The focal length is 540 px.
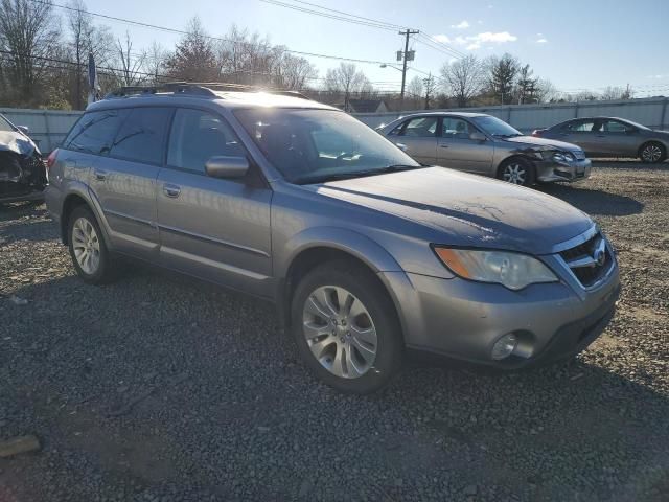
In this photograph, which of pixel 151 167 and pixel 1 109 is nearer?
pixel 151 167

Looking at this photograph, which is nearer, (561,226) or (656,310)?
(561,226)

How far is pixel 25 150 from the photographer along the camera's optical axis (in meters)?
8.70

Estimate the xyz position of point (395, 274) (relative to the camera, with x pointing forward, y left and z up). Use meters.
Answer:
(2.76, -0.31, -0.12)

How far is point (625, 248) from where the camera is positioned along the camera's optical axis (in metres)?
6.17

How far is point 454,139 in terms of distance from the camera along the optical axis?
1059 cm

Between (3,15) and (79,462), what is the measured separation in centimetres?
5204

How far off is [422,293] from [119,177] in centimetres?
291

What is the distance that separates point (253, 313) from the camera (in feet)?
14.2

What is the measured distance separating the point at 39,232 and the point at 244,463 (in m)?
6.02

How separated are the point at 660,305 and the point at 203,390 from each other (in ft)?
12.0

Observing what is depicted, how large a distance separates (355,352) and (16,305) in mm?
3179

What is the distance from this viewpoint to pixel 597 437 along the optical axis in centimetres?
271

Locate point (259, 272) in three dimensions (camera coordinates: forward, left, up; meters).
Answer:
(3.46, 0.48, -0.14)

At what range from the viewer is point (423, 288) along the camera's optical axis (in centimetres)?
269

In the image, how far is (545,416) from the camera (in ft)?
9.52

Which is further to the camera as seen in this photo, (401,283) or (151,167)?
(151,167)

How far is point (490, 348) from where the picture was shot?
8.56 feet

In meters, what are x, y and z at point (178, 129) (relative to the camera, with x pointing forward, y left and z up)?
(4.10, 1.19, 0.93)

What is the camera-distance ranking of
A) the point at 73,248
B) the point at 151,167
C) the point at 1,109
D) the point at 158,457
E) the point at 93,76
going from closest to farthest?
the point at 158,457
the point at 151,167
the point at 73,248
the point at 93,76
the point at 1,109

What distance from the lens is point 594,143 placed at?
15633 millimetres

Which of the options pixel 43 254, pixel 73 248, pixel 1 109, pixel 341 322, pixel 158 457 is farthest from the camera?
pixel 1 109

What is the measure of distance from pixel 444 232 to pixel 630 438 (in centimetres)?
139
